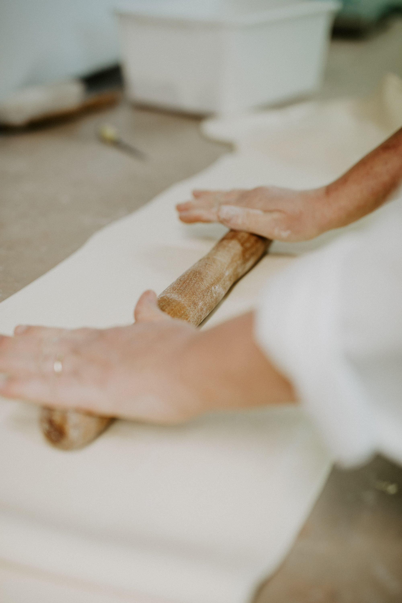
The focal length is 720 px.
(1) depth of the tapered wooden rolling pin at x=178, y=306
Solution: The distance from the camera to the tapered wooden rolling pin at x=178, y=306 is 26.3 inches.
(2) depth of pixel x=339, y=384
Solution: The camera sees pixel x=339, y=384 at a depth of 18.3 inches.
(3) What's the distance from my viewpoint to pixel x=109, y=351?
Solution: The camera is separated from pixel x=109, y=351 by 22.4 inches.
